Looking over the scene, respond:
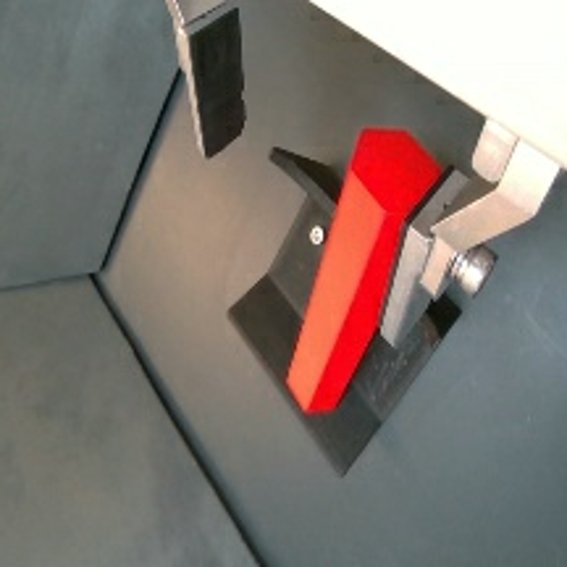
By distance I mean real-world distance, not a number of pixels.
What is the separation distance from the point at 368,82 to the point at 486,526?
230 millimetres

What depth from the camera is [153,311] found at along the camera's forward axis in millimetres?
393

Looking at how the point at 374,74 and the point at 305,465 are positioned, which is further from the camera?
the point at 305,465

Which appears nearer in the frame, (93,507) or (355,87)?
(355,87)

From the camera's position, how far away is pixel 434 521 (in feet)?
0.893

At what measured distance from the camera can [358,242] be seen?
172mm

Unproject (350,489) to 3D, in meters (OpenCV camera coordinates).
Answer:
(0.050, 0.115, 0.301)

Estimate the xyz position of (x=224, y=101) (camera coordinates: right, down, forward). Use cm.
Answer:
(-2.3, -5.2, 15.7)

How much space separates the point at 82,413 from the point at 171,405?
8.2cm

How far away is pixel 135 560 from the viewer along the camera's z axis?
335 millimetres

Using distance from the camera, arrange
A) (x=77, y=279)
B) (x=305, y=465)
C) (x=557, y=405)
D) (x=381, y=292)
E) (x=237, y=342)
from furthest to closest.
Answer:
(x=77, y=279) → (x=237, y=342) → (x=305, y=465) → (x=557, y=405) → (x=381, y=292)

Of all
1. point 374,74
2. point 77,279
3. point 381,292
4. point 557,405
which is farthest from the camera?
point 77,279

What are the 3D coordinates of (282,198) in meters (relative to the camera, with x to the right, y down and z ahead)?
(-0.001, -0.049, 0.316)

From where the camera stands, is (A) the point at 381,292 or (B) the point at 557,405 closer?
(A) the point at 381,292

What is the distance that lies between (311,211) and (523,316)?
14.4 cm

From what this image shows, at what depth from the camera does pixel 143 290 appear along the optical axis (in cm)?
39.9

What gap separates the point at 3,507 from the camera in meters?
0.347

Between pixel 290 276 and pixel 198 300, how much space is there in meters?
0.100

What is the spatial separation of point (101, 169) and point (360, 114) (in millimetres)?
243

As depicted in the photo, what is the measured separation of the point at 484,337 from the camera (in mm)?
251

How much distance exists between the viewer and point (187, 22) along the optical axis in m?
0.137

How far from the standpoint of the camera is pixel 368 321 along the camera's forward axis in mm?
205

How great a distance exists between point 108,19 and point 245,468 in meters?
0.301
